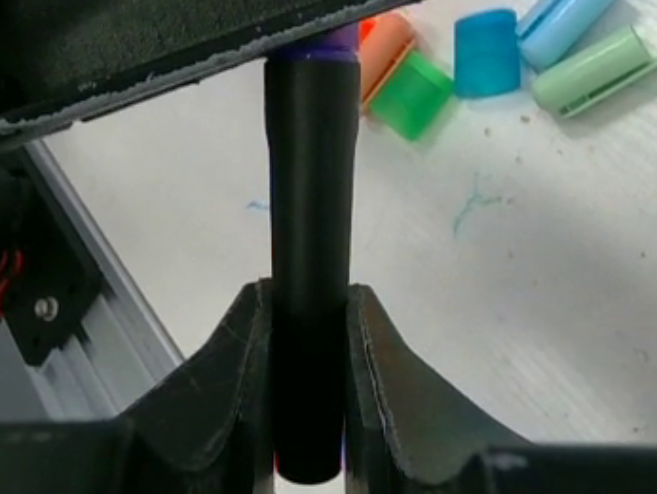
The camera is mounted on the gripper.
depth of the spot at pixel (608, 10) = 26.9 cm
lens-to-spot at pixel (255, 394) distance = 9.3 cm
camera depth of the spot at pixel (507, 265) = 28.0 cm
